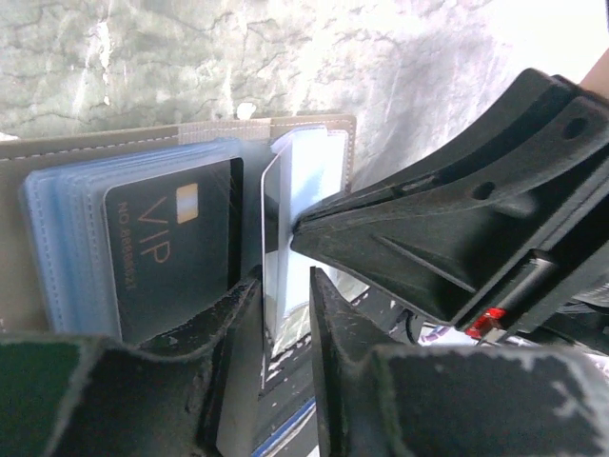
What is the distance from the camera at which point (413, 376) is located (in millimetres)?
32

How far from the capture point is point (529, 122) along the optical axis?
14.2 cm

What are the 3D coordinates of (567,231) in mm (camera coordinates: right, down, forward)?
(94, 0, 131)

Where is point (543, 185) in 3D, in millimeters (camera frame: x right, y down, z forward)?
(86, -16, 133)

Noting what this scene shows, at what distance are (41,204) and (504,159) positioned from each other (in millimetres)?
146

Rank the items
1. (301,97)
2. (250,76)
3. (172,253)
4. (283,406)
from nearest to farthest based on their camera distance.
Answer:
(172,253) → (250,76) → (301,97) → (283,406)

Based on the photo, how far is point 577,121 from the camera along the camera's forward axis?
120mm

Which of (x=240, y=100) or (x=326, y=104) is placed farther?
(x=326, y=104)

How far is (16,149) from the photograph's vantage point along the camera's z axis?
0.090 meters

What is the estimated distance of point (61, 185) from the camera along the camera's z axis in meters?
0.089

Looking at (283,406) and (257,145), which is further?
(283,406)

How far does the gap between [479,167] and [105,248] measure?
13.8cm

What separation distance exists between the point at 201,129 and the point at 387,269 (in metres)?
0.098

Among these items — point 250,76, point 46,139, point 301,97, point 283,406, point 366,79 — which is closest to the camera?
point 46,139

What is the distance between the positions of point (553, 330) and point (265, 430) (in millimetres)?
237

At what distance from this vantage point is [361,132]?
203 mm

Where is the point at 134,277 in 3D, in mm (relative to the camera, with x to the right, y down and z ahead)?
(-49, 13, 107)

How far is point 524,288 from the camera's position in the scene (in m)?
0.146

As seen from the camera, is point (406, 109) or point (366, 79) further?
point (406, 109)

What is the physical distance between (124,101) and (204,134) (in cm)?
2.9

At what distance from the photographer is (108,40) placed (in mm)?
98

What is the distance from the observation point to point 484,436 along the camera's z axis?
0.095 ft

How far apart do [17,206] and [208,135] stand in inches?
2.40
